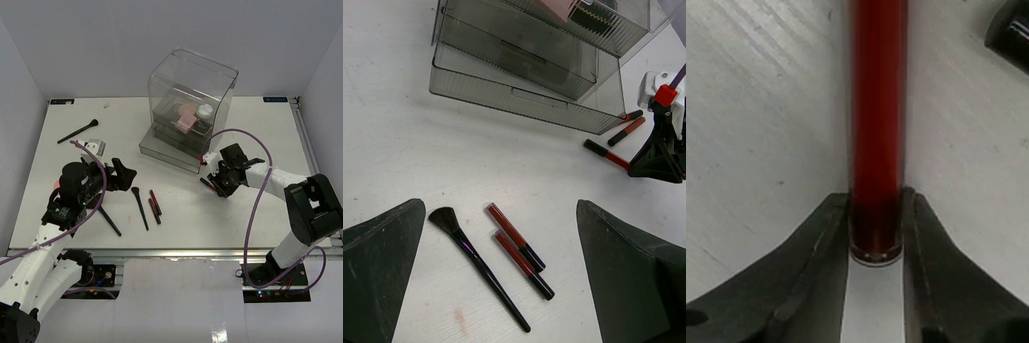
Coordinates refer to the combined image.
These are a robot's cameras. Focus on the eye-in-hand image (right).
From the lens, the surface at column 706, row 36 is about 0.13 meters away.
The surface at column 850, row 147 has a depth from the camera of 0.14 meters.
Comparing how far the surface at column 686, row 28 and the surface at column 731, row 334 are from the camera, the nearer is the surface at column 731, row 334.
